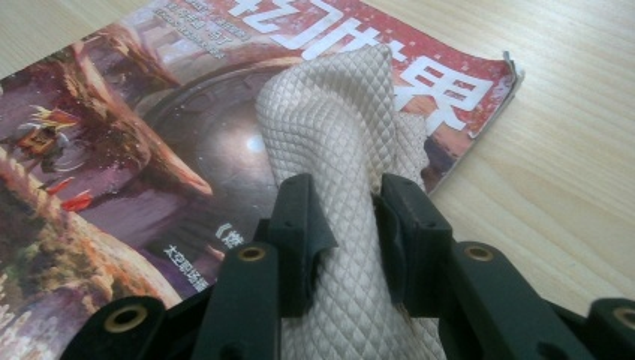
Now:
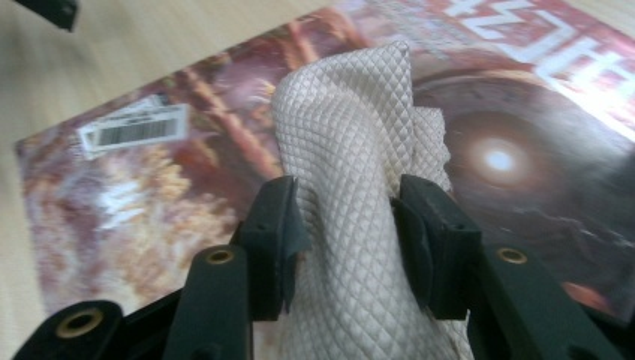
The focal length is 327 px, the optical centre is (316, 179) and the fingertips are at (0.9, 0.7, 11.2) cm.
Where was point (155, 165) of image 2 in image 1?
out of view
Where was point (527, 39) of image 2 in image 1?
[300, 28]
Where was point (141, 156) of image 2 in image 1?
out of view
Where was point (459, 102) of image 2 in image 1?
[228, 96]
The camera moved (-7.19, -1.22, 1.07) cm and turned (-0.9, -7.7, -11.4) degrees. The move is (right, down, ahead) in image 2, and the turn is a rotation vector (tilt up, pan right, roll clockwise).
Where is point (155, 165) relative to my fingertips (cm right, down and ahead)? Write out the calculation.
Same point in image 1: out of view, so can't triangulate
Depth by eye ≈ 12.9 cm
Right of the camera = (x − centre x) × depth ÷ focal length = (155 − 316) × 12.9 ÷ 327 = -6.4 cm
Down from the camera = (y − centre y) × depth ÷ focal length = (165 − 179) × 12.9 ÷ 327 = -0.6 cm
From the fingertips = (right, down, depth) − fingertips = (-6.4, -0.6, 12.9) − (0.9, 0.7, 11.2) = (-7.3, -1.3, 1.7) cm
Between the fingers? no
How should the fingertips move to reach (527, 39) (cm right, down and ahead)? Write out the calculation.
Same point in image 1: (300, 28)
Lens distortion: small
Corrected for the turn = (300, 28) rotated by (0.9, 7.7, 11.4) degrees = (375, 25)
Parallax in x = 375 − 527 = -152 px
Pixels from centre = 375 − 316 = 59 px
Depth = (focal length × move right − pixels from centre × move ahead) ÷ parallax = (327 × (-7.19) − 59 × 1.07) ÷ (-152) = (-2351.13 − 63.13) ÷ (-152) = -2414.26 ÷ (-152) = 15.9 cm
Right of the camera ≈ 10.4 cm
Down from the camera ≈ -6.9 cm
From the fingertips = (right, down, depth) − fingertips = (10.4, -6.9, 15.9) − (0.9, 0.7, 11.2) = (9.5, -7.6, 4.7) cm
Between the fingers? no
